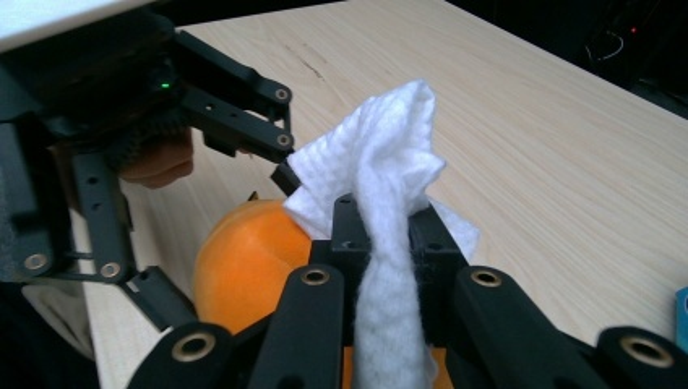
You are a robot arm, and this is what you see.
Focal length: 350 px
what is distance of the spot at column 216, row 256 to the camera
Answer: 112 mm
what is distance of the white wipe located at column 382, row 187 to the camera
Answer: 88 mm
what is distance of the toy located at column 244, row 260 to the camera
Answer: 106 mm
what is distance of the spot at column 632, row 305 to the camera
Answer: 235 mm
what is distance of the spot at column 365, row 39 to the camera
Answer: 493 mm
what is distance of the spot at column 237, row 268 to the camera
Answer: 105 mm
